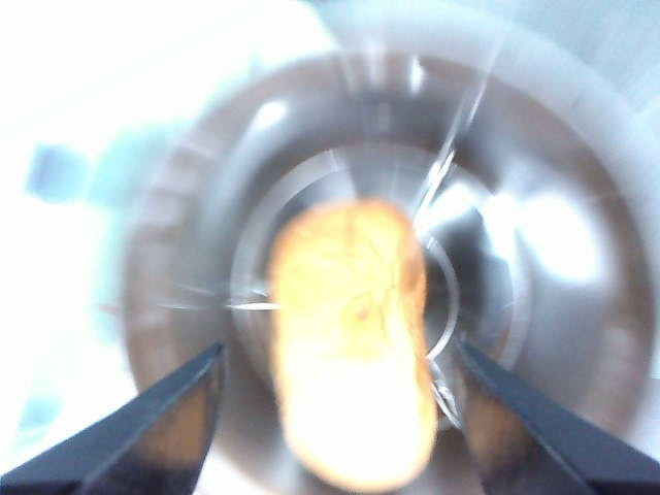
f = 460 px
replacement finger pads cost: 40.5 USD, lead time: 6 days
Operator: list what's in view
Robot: A shiny round metal bowl or pan and a rounded orange-brown item that looks like a potato.
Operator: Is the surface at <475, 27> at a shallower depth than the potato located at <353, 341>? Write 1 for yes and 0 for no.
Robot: 0
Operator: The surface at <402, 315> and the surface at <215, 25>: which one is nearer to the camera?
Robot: the surface at <402, 315>
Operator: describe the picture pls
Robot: A blurry, overexposed top-down view of an oblong orange-brown object sitting in a shiny round metal container.
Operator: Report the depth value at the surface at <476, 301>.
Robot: 0.215 m
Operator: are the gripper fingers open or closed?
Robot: open
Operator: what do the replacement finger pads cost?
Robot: 40.5 USD
